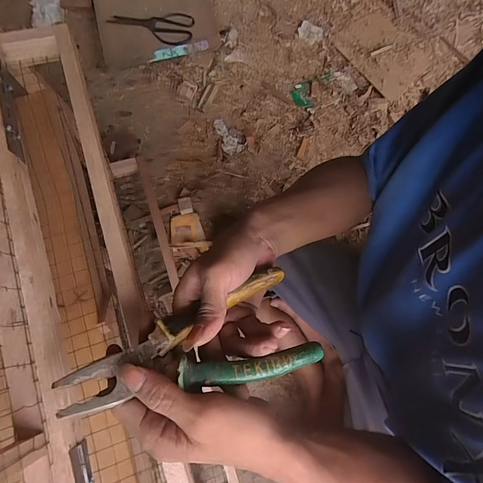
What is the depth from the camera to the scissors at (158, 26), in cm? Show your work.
Edge pixels: (106, 22), (195, 22)
Actual size across the view ≈ 21.2 cm
Size in pixels = 195 − 106 = 89 px
Focal length ≈ 340 px
Distance = focal length × actual size / size in pixels = 340 × 21.2 / 89 = 81.0 cm
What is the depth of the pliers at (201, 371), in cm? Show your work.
Edge pixels: (57, 416), (323, 352)
Actual size across the view ≈ 20.6 cm
Size in pixels = √((323 − 57)² + (416 − 352)²) = 274 px
Distance = focal length × actual size / size in pixels = 340 × 20.6 / 274 = 25.6 cm
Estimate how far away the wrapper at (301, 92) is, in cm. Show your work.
Edge pixels: (306, 80), (306, 108)
Actual size across the view ≈ 6.9 cm
Size in pixels = 108 − 80 = 28 px
Distance = focal length × actual size / size in pixels = 340 × 6.9 / 28 = 83.8 cm
